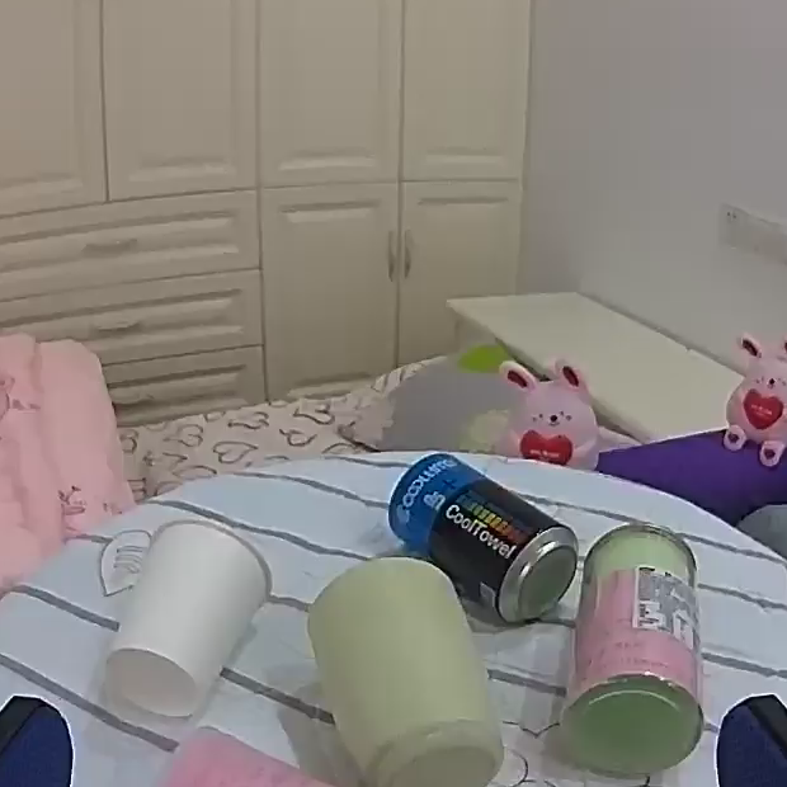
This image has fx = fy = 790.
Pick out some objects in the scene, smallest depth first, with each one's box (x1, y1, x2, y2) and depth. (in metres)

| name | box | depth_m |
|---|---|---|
| pink and green can | [561, 524, 702, 777] | 0.324 |
| white paper cup | [104, 520, 270, 718] | 0.383 |
| blue and black can | [388, 454, 579, 623] | 0.427 |
| pink bunny toy | [499, 360, 599, 470] | 0.830 |

